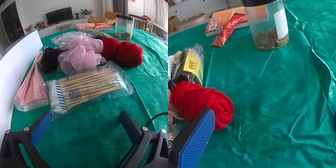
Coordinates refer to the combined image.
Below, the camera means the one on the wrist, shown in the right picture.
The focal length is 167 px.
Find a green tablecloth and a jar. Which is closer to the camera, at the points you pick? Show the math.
Green tablecloth: pixel (329, 61), depth ≈ 28.8 cm
Jar: pixel (267, 18), depth ≈ 32.2 cm
Comparison: 28.8 < 32.2
Closer: green tablecloth
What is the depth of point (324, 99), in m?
0.22
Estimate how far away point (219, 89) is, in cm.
29.0
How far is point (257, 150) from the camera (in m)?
0.18
